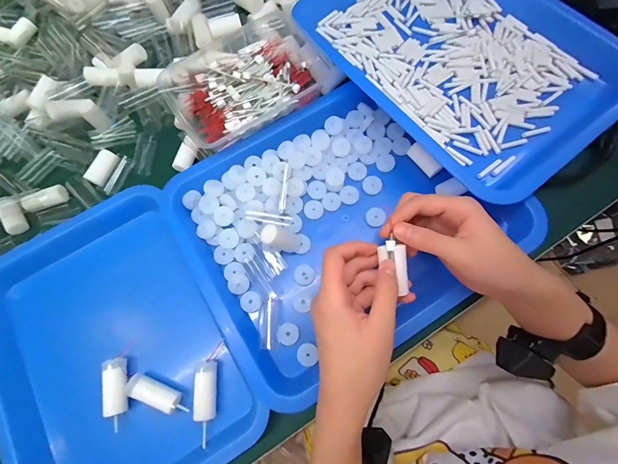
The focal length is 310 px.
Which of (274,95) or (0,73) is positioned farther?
(0,73)

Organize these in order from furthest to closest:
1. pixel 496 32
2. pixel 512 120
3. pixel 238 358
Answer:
pixel 496 32, pixel 512 120, pixel 238 358

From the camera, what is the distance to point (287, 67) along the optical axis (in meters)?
0.356

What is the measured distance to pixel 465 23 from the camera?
38.9 centimetres

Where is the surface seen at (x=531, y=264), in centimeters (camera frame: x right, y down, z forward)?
(18.3, 2.6, 25.8)

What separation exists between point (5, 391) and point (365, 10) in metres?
0.569

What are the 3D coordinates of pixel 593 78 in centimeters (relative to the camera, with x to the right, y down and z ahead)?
(32.6, -17.6, 36.0)

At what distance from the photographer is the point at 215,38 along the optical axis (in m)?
0.406

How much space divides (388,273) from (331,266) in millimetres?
46

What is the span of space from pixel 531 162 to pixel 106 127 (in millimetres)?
485

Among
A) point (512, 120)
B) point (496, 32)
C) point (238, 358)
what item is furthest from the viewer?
point (496, 32)

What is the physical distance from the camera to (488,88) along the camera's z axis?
35.6cm

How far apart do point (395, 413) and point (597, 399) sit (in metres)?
0.217

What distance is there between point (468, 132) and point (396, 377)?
337 mm

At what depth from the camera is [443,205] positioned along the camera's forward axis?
26.4cm

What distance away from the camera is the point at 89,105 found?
36.9 centimetres

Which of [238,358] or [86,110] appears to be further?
[86,110]

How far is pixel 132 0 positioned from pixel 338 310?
0.488 meters

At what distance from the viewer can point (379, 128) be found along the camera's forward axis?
377 millimetres

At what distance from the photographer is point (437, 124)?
339 millimetres

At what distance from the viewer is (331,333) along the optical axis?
240mm

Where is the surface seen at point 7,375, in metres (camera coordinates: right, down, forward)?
(-0.288, 0.137, 0.301)

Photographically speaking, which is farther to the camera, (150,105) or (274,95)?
(150,105)
